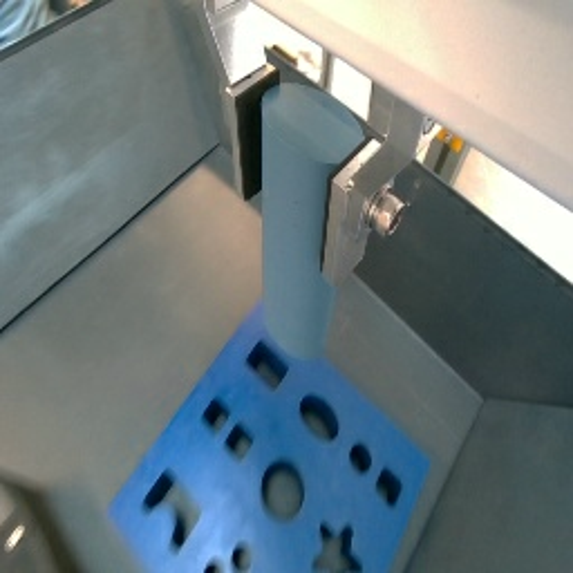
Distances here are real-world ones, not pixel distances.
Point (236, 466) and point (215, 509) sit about 34mm from each other.
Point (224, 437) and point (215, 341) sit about 117mm from each other.
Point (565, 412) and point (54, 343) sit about 593mm from each other.
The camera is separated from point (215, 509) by 330mm.
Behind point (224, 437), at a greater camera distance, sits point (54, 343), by 86mm.
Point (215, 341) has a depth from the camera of 451mm.
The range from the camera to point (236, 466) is 345mm.
